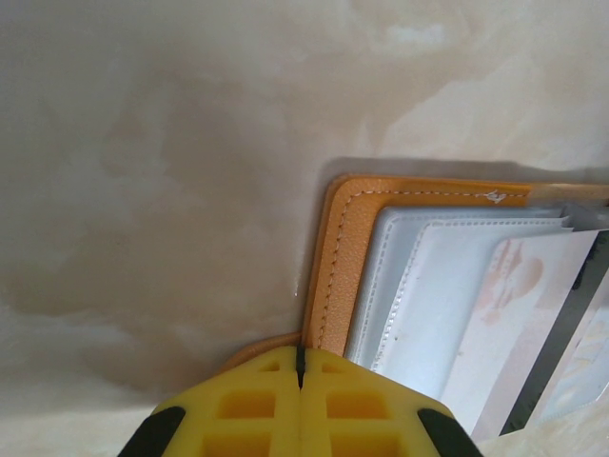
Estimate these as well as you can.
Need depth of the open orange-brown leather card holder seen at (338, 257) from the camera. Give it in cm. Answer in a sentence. The open orange-brown leather card holder seen at (338, 257) has a depth from the camera of 8.4 cm.
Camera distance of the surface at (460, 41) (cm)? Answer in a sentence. The distance between the lens and the surface at (460, 41) is 7.7 cm.
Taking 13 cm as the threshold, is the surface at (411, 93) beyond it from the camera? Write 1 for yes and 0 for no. 0
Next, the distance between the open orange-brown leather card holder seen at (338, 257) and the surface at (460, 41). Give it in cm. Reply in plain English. Straight-line distance, the open orange-brown leather card holder seen at (338, 257) to the surface at (460, 41): 5.2 cm.
